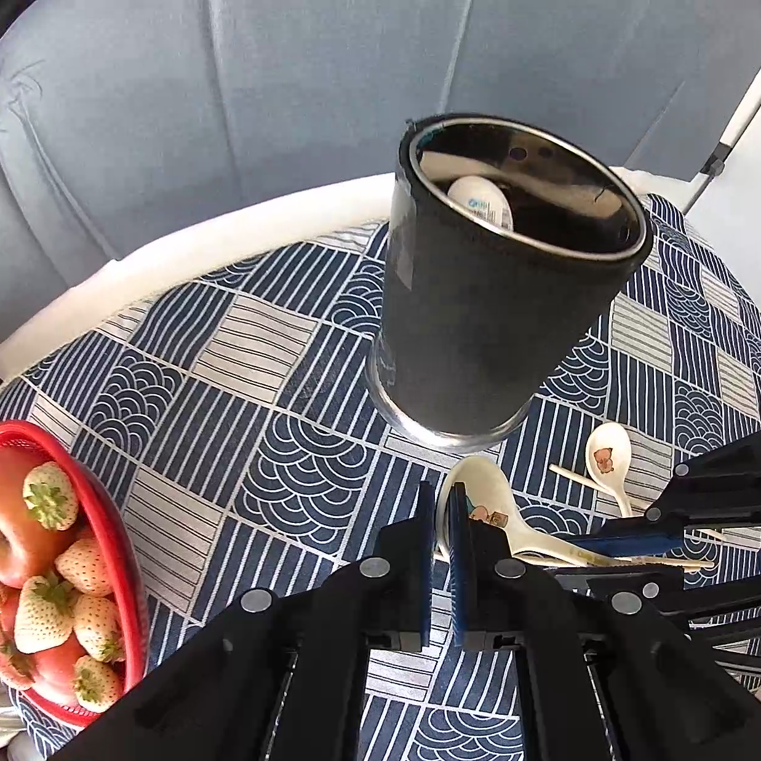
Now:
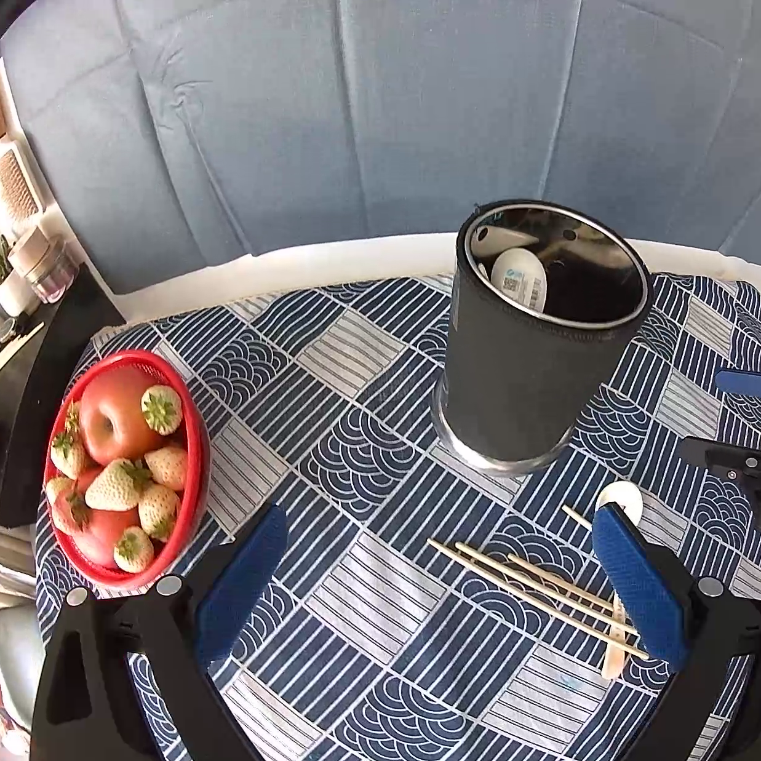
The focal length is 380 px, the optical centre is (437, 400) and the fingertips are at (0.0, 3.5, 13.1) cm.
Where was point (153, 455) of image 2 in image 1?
[64, 560]
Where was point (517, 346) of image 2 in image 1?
[507, 286]
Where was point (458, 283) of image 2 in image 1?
[411, 220]
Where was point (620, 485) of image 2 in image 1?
[606, 427]
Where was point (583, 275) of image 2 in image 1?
[540, 203]
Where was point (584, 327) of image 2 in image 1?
[595, 258]
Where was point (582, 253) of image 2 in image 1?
[536, 178]
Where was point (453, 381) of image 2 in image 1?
[399, 351]
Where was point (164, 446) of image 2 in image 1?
[72, 543]
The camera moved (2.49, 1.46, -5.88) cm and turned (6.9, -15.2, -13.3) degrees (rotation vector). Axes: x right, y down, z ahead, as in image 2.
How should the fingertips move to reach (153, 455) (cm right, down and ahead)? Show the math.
Match in image 1: (64, 560)
Lens distortion: too large to triangulate
Depth ≈ 19.5 cm
Right of the camera ≈ -18.5 cm
Down from the camera ≈ 3.6 cm
Offset = (right, down, depth) - fingertips = (-18.5, 3.6, 19.5) - (0.0, 3.5, 13.1) = (-18.5, 0.1, 6.4) cm
Would the fingertips close on that exact spot? no
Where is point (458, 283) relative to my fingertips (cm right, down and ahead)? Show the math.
Match in image 1: (411, 220)
Lens distortion: significant, but it mostly cancels in the depth
Without the rotation = (411, 220) rotated by (-6.9, 15.2, 13.3) degrees = (548, 279)
Disparity in x = 548 - 458 = 90 px
Pixels from centre = 548 - 437 = 111 px
Depth = (focal length * move right - pixels from centre * move ahead) / disparity = (380 * 2.49 - 111 * (-5.88)) / 90 = (946.2 - (-652.68)) / 90 = 1598.88 / 90 = 17.8 cm
Right of the camera = (x - centre x) * depth / focal length = (458 - 437) * 17.8 / 380 = 1.0 cm
Down from the camera = (y - centre y) * depth / focal length = (283 - 400) * 17.8 / 380 = -5.5 cm
Offset = (right, down, depth) - fingertips = (1.0, -5.5, 17.8) - (0.0, 3.5, 13.1) = (1.0, -9.0, 4.7) cm
Would the fingertips close on that exact spot? no
